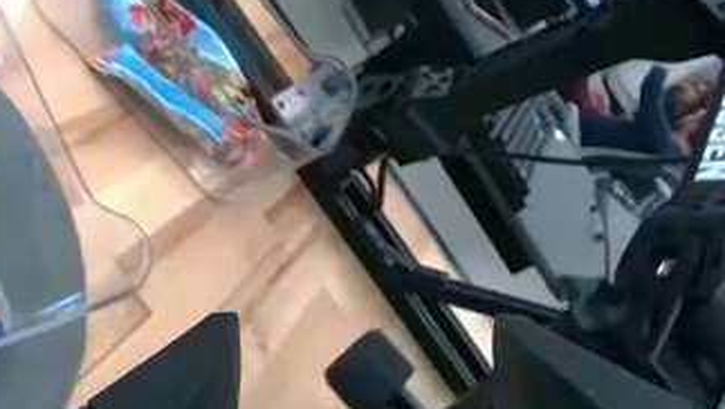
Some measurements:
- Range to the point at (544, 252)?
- ~1.048 m.
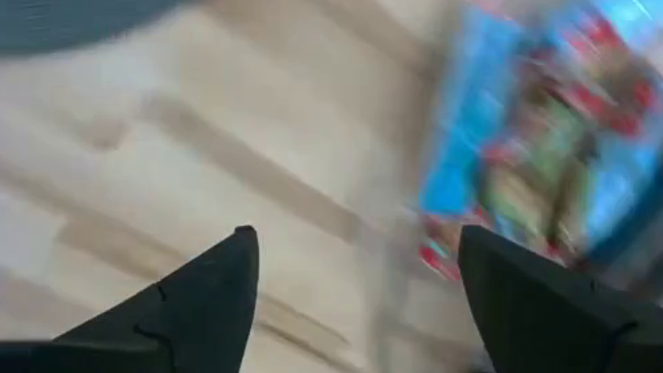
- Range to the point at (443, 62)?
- ~0.242 m.
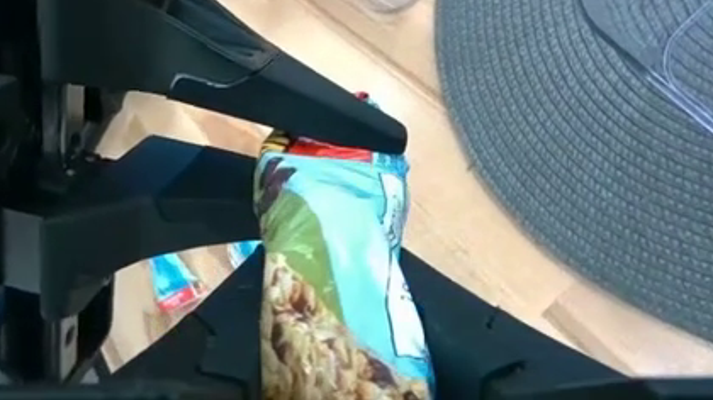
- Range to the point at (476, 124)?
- ~0.333 m.
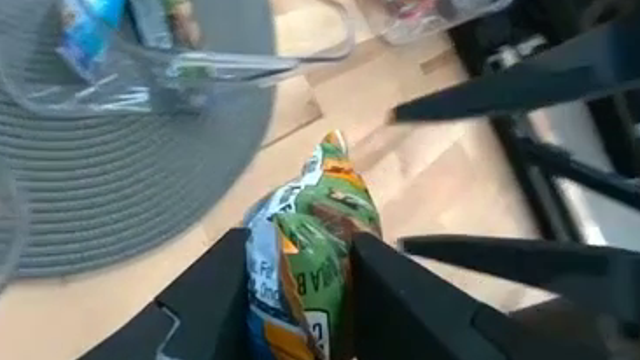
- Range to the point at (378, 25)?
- ~0.551 m.
